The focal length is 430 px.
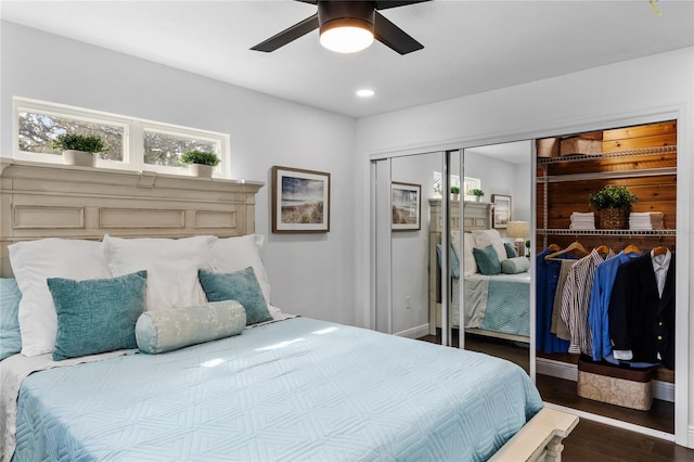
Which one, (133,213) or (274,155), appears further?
(274,155)

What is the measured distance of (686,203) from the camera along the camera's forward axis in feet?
8.91

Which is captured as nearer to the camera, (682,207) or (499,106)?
(682,207)

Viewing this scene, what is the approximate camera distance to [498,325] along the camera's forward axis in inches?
144

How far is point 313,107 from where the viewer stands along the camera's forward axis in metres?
4.20

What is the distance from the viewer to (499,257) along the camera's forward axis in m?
3.67

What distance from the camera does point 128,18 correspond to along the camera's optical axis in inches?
95.1

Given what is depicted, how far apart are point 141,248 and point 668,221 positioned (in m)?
3.60

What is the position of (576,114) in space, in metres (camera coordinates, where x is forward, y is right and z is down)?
(3.18, 1.70, -0.87)

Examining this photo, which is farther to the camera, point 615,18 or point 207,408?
point 615,18

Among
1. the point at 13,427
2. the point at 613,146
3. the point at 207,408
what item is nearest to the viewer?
the point at 207,408

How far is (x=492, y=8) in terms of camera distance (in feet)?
7.52

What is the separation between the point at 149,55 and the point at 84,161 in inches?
34.4

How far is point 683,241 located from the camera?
2732 mm

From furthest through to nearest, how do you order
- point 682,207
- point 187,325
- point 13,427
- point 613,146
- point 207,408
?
1. point 613,146
2. point 682,207
3. point 187,325
4. point 13,427
5. point 207,408

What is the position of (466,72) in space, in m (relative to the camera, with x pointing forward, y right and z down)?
(3.22, 0.90, -1.19)

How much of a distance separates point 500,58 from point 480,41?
33cm

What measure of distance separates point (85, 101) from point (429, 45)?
7.33 ft

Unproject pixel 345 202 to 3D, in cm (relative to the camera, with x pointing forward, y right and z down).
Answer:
(452, -2, -30)

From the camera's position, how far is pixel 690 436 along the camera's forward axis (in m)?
2.74

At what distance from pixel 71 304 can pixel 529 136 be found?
330cm

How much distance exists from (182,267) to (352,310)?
93.9 inches

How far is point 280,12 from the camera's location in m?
2.33
